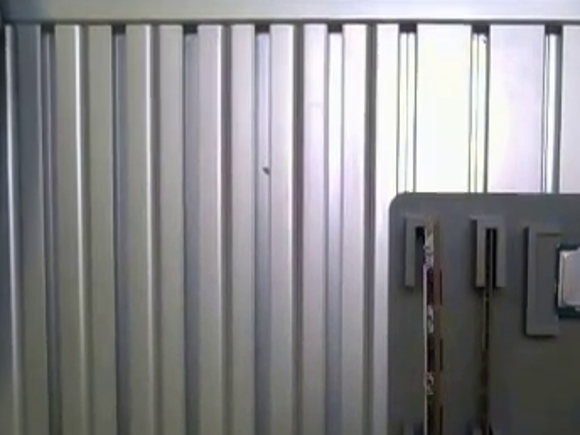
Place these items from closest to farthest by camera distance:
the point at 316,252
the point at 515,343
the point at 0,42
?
the point at 515,343, the point at 316,252, the point at 0,42

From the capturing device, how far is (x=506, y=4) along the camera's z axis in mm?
359

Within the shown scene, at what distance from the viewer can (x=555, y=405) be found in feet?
1.102

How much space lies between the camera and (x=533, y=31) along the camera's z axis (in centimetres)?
35.6

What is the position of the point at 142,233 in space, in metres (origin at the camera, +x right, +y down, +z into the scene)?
(-0.080, 0.010, 0.384)

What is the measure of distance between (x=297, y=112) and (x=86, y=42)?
123 millimetres

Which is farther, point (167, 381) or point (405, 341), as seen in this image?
point (167, 381)

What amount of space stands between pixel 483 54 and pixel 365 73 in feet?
0.212

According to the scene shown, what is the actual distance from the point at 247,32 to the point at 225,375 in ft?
0.617

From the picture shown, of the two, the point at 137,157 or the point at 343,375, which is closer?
the point at 343,375

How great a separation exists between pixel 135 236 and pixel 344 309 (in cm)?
12.3

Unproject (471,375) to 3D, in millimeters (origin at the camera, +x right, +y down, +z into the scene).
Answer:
(97, 84, 343)

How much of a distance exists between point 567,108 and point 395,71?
0.095 meters

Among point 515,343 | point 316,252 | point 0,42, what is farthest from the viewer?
point 0,42

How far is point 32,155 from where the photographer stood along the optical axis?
397 millimetres

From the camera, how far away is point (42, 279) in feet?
1.285

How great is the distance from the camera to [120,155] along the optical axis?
1.283 feet

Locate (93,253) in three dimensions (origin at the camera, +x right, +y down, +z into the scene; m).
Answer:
(-0.108, 0.021, 0.388)

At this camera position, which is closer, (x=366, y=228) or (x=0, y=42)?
(x=366, y=228)

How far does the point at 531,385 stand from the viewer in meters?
0.338

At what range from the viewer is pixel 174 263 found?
38.0 centimetres

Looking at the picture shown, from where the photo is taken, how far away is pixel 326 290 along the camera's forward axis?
0.366m

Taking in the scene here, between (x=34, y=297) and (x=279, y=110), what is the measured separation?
0.172 meters
